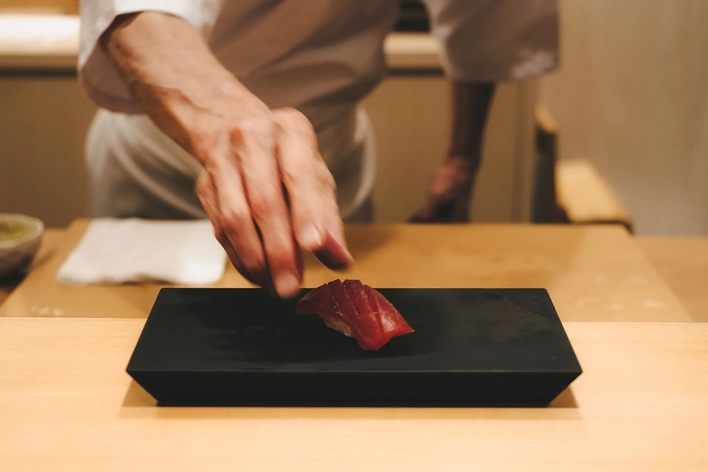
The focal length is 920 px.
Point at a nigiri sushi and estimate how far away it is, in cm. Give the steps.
Pixel: (354, 312)
Edge pixels: (306, 294), (411, 332)
Size in the image = sqrt((411 - 306)**2 + (332 - 294)**2) = 112 px
Physical size ~ 6.3 cm
Depth = focal length * physical size / size in the image = 920 * 6.3 / 112 = 51.8 cm
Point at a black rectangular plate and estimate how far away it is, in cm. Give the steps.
Pixel: (336, 363)
Edge pixels: (134, 352), (573, 352)
Size in the image = 573 - 134 = 439 px
Physical size ~ 24.2 cm
Depth = focal length * physical size / size in the image = 920 * 24.2 / 439 = 50.7 cm
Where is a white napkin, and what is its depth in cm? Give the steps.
Pixel: (146, 254)
Edge pixels: (66, 258), (225, 253)
Size in the image = sqrt((225 - 66)**2 + (258 - 253)**2) = 159 px
Physical size ~ 12.8 cm
Depth = focal length * physical size / size in the image = 920 * 12.8 / 159 = 74.1 cm
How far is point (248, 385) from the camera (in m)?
0.496
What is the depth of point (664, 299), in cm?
68.4
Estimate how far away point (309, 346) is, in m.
0.509
